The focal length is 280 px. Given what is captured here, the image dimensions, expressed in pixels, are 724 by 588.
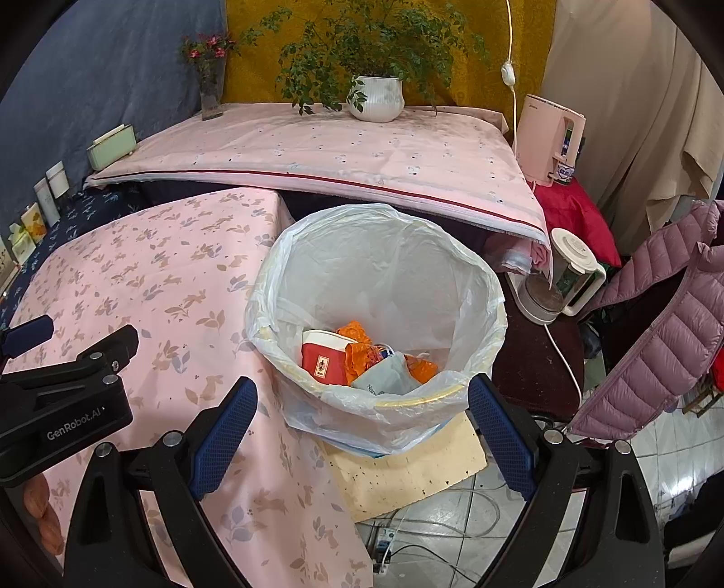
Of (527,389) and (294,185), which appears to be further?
(527,389)

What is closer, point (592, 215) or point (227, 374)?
point (227, 374)

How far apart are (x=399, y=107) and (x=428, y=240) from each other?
1.770 feet

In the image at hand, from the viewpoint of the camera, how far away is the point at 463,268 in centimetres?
31.5

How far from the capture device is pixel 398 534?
633 mm

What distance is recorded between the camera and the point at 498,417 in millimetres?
79

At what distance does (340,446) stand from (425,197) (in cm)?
33.2

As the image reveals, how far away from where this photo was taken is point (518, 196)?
0.375m

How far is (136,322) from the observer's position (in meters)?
0.236

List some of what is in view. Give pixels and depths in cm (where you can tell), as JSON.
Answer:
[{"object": "kettle", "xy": [566, 276], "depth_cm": 52.1}, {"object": "purple jacket", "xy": [670, 299]}, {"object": "white plastic bag", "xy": [480, 290], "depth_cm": 29.1}, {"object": "pink floral table", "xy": [159, 272], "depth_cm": 29.0}, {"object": "grey pouch", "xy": [385, 378], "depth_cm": 33.6}, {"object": "red paper cup", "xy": [324, 358], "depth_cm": 35.3}]

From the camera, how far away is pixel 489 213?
0.348m

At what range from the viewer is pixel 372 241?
36.4 cm

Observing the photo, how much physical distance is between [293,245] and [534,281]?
0.578 metres

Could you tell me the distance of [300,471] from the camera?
235 mm

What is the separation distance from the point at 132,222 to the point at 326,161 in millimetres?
382

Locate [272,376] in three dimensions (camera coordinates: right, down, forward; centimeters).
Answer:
(-7.9, 6.3, 22.9)

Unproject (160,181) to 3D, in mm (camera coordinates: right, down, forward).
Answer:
(-484, -291, 489)
